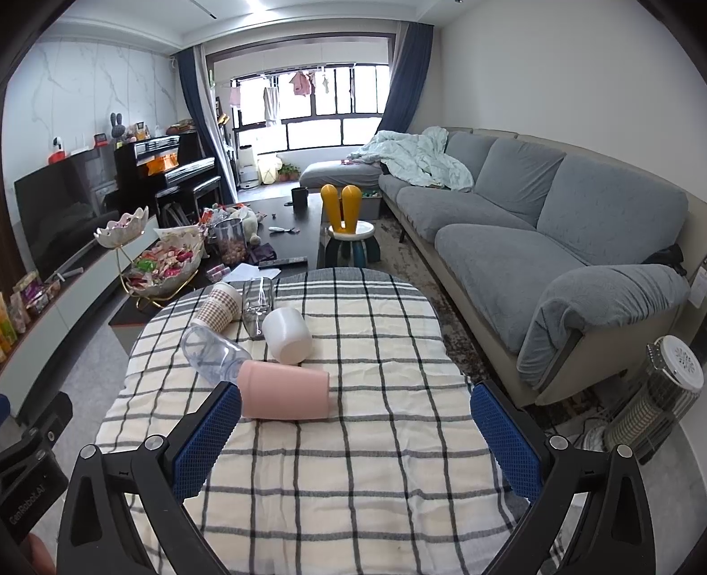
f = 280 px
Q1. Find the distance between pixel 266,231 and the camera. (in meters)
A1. ~1.138 m.

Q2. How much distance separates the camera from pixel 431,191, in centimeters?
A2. ~159.2 cm.

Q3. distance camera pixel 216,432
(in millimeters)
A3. ~78 mm.

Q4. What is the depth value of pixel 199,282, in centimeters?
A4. ~79.0 cm.

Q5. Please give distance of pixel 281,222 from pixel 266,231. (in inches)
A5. ~4.9 in.

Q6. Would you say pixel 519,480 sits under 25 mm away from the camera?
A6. Nope.

